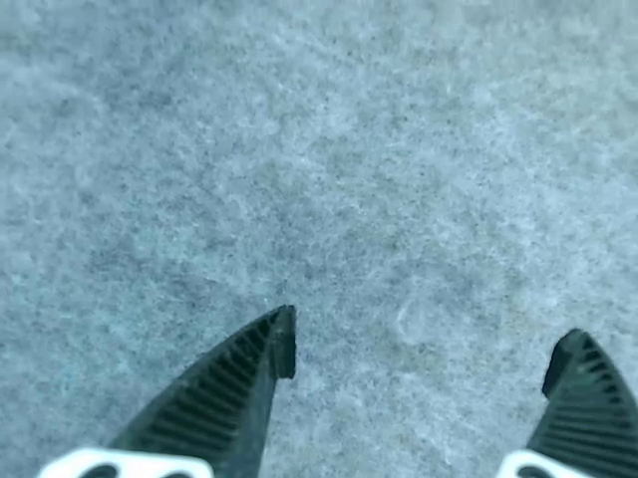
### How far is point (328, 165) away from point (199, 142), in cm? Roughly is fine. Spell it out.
Four centimetres

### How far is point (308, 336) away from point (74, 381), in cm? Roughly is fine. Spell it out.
Seven centimetres

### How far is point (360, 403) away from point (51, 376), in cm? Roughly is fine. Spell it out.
Nine centimetres

